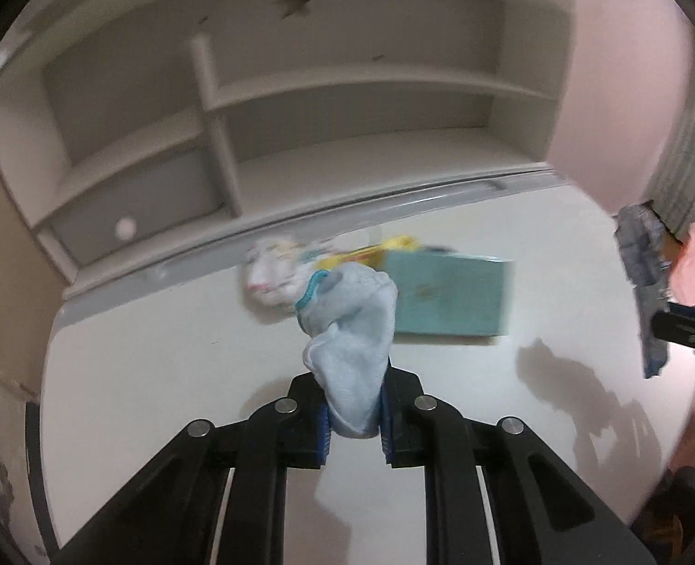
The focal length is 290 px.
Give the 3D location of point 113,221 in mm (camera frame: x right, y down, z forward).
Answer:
(-251, -65, 224)

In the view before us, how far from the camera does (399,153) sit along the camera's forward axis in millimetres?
361

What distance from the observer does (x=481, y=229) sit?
26.5 cm

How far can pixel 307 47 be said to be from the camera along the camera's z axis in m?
0.269

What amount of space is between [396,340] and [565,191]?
0.373 m

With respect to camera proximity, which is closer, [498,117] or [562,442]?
[562,442]

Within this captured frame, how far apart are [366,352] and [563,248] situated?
0.942 feet

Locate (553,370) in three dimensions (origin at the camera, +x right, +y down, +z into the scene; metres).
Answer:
(0.158, 0.068, 0.169)

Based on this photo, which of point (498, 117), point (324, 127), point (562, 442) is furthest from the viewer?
point (498, 117)

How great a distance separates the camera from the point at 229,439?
0.229 feet

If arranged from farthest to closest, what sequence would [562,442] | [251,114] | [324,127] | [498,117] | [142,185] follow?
[498,117] > [324,127] > [251,114] > [142,185] > [562,442]

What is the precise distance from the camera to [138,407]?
158mm

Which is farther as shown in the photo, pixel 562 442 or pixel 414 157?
pixel 414 157

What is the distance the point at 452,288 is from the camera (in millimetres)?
178

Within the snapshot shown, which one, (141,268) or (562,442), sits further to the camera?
(141,268)

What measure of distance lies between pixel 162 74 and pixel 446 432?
0.418 meters

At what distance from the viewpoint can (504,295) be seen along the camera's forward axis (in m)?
0.176

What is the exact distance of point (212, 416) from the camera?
161 mm

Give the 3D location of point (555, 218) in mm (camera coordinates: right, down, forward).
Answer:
(260, -79, 280)

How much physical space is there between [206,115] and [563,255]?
1.219ft

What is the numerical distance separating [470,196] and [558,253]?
12.2cm

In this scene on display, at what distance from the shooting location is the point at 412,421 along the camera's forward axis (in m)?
0.074

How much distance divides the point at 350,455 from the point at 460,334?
0.107 m
